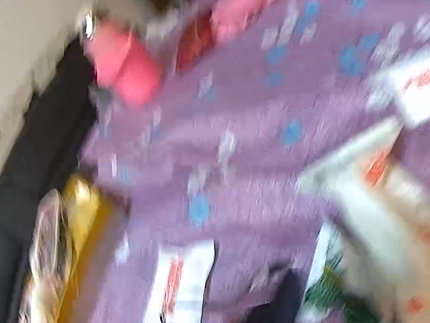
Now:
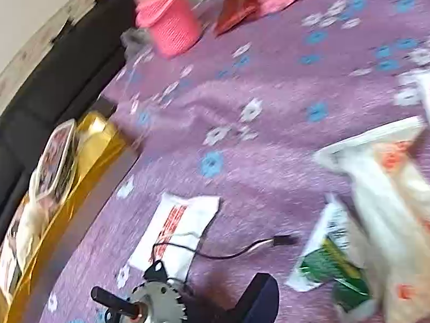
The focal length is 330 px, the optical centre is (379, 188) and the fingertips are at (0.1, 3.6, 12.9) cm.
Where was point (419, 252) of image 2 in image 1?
[421, 262]
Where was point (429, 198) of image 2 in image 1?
[421, 203]
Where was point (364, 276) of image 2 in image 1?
[371, 296]
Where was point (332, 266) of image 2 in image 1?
[337, 292]
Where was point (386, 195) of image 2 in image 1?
[376, 209]
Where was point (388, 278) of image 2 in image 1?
[395, 294]
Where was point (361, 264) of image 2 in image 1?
[365, 286]
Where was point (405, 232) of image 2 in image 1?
[402, 244]
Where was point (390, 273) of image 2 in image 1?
[396, 289]
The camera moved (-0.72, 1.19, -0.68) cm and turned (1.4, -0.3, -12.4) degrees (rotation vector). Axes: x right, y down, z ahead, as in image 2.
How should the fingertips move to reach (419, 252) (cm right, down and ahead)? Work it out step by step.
Same point in image 1: (421, 262)
Lens distortion: small
Corrected for the turn = (421, 262) rotated by (-1.4, 0.3, 12.4) degrees = (405, 278)
Parallax in y = 278 - 252 = 26 px
Pixels from centre = 278 - 188 = 90 px
Depth = (focal length * move down - pixels from centre * move ahead) / parallax = (330 * 1.19 - 90 * (-0.68)) / 26 = (392.7 - (-61.2)) / 26 = 453.9 / 26 = 17.5 cm
Right of the camera = (x - centre x) * depth / focal length = (419 - 379) * 17.5 / 330 = 2.1 cm
Down from the camera = (y - centre y) * depth / focal length = (252 - 188) * 17.5 / 330 = 3.4 cm
From the fingertips = (right, down, depth) - fingertips = (2.1, 3.4, 17.5) - (0.1, 3.6, 12.9) = (2.0, -0.2, 4.6) cm
Between the fingers? no
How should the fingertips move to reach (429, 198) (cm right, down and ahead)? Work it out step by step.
Same point in image 1: (421, 203)
Lens distortion: small
Corrected for the turn = (421, 203) rotated by (-1.4, 0.3, 12.4) degrees = (418, 220)
Parallax in y = 220 - 198 = 22 px
Pixels from centre = 220 - 188 = 32 px
Depth = (focal length * move down - pixels from centre * move ahead) / parallax = (330 * 1.19 - 32 * (-0.68)) / 22 = (392.7 - (-21.76)) / 22 = 414.46 / 22 = 18.8 cm
Right of the camera = (x - centre x) * depth / focal length = (429 - 379) * 18.8 / 330 = 2.8 cm
Down from the camera = (y - centre y) * depth / focal length = (198 - 188) * 18.8 / 330 = 0.6 cm
From the fingertips = (right, down, depth) - fingertips = (2.8, 0.6, 18.8) - (0.1, 3.6, 12.9) = (2.7, -3.0, 5.9) cm
Between the fingers? no
